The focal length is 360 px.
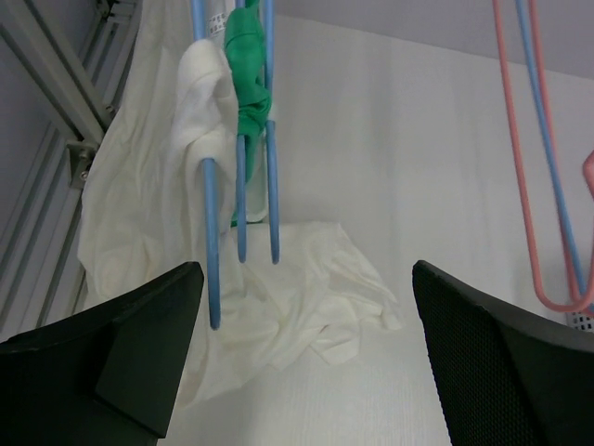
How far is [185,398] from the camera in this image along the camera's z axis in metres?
0.322

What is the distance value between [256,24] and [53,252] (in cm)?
37.3

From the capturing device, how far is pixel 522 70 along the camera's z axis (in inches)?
26.47

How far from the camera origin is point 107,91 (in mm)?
468

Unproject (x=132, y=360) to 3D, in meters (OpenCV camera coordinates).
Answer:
(-0.044, 0.035, 0.092)

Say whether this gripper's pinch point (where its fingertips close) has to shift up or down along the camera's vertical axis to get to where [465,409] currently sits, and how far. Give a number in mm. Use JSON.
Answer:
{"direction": "down", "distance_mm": 32}

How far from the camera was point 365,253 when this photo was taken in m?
0.489

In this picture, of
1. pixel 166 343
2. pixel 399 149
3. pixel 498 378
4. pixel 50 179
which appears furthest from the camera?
pixel 399 149

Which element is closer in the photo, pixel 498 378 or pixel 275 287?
pixel 498 378

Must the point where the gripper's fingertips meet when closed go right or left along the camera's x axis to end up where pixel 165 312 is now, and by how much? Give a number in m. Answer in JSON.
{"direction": "left", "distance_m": 0.044}

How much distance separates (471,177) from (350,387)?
366 mm

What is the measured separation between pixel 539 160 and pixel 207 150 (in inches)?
25.69

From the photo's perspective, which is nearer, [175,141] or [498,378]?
[498,378]

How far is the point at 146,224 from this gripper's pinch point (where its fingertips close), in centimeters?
26.3

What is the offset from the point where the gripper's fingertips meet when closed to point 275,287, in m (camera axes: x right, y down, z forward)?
(-0.030, 0.052, 0.253)

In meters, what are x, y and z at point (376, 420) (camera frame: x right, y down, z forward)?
(0.086, 0.227, 0.416)

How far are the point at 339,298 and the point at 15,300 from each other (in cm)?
36.9

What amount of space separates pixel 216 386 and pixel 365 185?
32.7cm

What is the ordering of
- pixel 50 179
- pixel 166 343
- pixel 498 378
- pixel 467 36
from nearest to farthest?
pixel 498 378
pixel 166 343
pixel 50 179
pixel 467 36

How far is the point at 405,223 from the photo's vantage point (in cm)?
51.6

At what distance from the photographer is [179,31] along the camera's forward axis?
329mm

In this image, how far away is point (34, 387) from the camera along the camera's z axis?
60 millimetres

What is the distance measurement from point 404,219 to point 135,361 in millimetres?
466

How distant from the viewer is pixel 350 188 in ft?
1.715

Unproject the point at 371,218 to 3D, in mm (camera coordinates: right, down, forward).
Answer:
(98, -7, 510)

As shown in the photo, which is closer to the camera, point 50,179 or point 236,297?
point 236,297

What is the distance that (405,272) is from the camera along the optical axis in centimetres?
48.8
